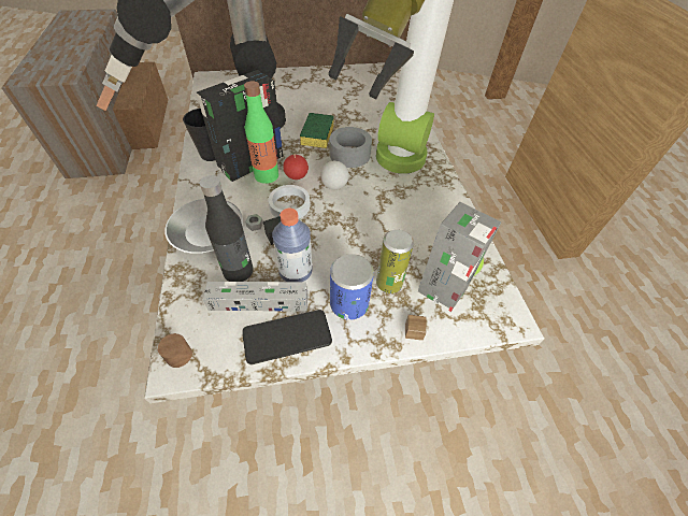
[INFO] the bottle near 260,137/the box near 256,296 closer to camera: box
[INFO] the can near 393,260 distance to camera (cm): 65.4
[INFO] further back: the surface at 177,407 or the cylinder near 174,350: surface at 177,407
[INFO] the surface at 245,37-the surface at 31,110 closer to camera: surface at 245,37
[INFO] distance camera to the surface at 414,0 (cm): 48.3
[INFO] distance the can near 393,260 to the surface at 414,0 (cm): 37.4
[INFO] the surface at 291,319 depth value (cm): 68.8
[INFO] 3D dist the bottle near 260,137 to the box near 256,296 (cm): 36.2
